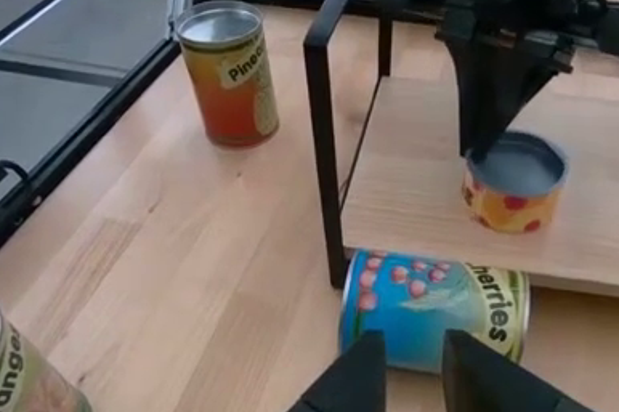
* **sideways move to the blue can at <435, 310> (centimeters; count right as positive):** 2.1
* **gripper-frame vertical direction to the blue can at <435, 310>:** down
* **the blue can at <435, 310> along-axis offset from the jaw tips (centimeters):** 15.8
